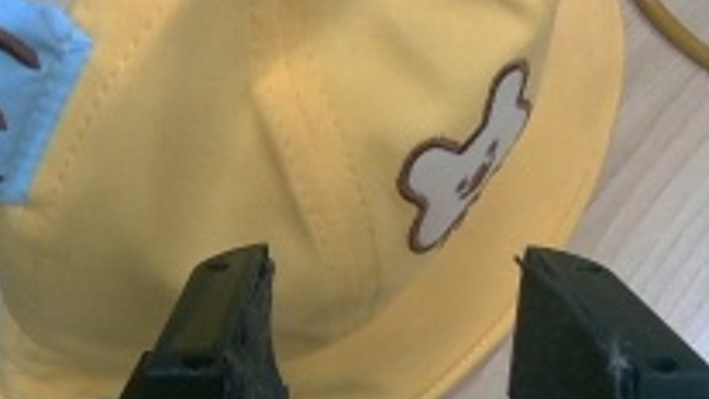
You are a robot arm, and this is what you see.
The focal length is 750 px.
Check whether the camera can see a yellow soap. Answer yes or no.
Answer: no
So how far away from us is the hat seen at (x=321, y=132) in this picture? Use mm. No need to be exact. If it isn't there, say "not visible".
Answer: The depth of the hat seen at (x=321, y=132) is 154 mm.
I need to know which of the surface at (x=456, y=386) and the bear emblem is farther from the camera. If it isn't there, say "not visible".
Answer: Measured from the camera, the farther of the surface at (x=456, y=386) and the bear emblem is the surface at (x=456, y=386).
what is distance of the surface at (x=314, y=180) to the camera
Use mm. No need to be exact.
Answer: The surface at (x=314, y=180) lies at roughly 153 mm from the camera.
